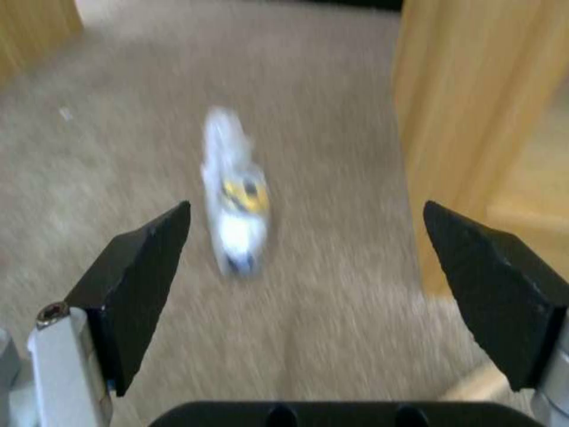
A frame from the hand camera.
What depth does the camera see pixel column 236, row 271 at?
1. 0.176 m
2. 0.323 m
Answer:
2. 0.323 m
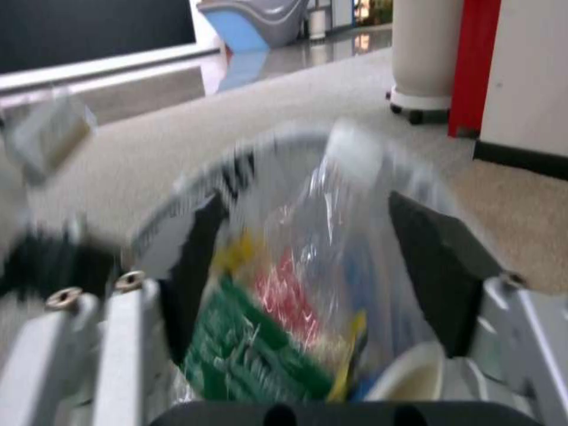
What depth does the camera see pixel column 466, row 168 at?
1. 0.223 m
2. 0.103 m
3. 0.486 m
4. 1.057 m
Answer:
4. 1.057 m
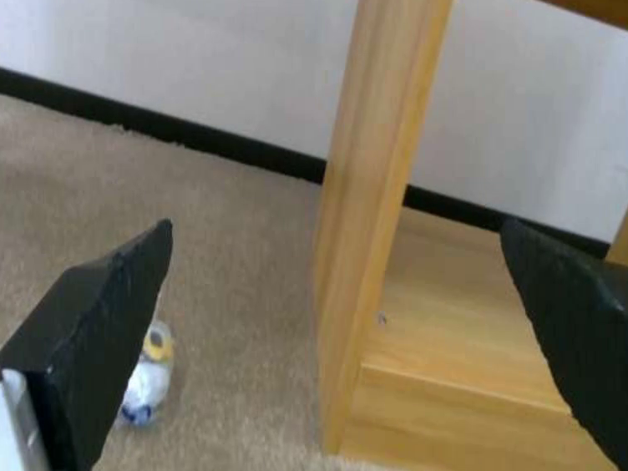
What depth does the camera see pixel column 210, row 96 at?
1. 0.552 m
2. 1.002 m
Answer:
2. 1.002 m
